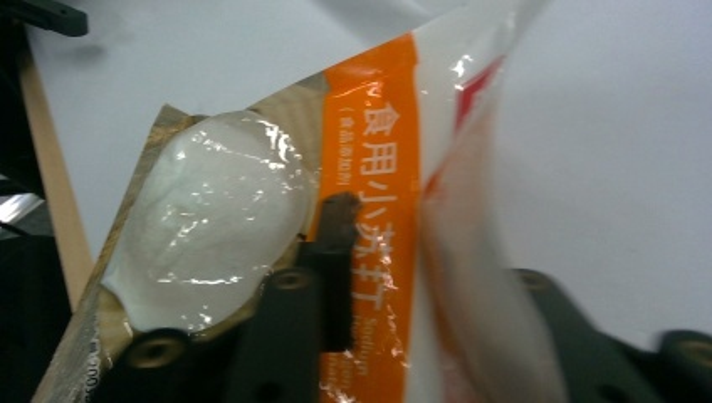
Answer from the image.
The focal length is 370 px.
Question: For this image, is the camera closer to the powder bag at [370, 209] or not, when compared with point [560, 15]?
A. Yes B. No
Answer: A

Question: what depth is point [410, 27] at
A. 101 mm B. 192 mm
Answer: B

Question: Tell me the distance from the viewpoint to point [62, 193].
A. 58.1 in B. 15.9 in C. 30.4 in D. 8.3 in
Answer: D

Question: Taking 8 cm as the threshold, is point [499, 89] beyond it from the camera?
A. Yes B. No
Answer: A

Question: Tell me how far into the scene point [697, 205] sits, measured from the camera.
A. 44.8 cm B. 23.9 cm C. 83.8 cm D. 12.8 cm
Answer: D

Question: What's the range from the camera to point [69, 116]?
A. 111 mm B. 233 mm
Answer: B

